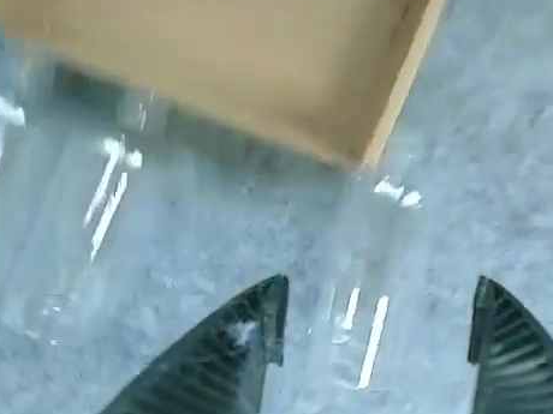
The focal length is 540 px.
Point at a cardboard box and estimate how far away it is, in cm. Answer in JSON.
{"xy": [281, 18], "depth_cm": 23.1}
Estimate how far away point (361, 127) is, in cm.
22.8
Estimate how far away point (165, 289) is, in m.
0.252
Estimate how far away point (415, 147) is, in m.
0.242
